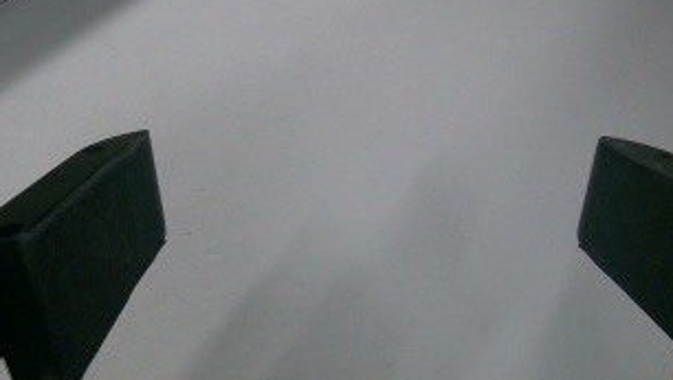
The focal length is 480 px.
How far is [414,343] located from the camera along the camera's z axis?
13.2 cm

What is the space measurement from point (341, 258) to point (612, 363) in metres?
0.079

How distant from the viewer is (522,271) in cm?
14.2

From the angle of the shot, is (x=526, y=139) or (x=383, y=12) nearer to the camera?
(x=526, y=139)

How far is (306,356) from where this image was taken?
0.425 ft

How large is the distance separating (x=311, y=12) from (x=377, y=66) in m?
0.040

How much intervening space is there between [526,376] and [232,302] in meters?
0.082

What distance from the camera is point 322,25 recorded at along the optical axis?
7.52 inches

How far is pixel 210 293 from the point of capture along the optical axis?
0.137 meters

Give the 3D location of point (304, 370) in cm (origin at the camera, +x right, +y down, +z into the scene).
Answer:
(-0.8, 4.7, 12.8)

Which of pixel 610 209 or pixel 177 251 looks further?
pixel 177 251

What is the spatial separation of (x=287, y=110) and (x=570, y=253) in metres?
0.104

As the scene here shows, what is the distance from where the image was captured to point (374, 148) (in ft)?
0.533

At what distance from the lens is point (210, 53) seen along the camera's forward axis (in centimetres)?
18.2

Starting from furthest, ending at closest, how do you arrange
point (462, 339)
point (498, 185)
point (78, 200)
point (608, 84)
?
point (608, 84) > point (498, 185) > point (462, 339) > point (78, 200)

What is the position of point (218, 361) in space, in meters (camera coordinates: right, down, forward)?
(-0.031, 0.045, 0.129)

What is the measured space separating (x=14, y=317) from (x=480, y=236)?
0.120 metres

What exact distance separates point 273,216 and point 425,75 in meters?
0.080

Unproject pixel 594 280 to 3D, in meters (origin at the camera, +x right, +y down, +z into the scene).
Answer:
(0.077, 0.027, 0.142)

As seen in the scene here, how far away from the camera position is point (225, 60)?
0.181m

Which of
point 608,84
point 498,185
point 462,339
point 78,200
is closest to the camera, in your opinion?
point 78,200

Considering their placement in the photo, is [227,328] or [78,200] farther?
[227,328]

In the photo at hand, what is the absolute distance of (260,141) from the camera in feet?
0.534
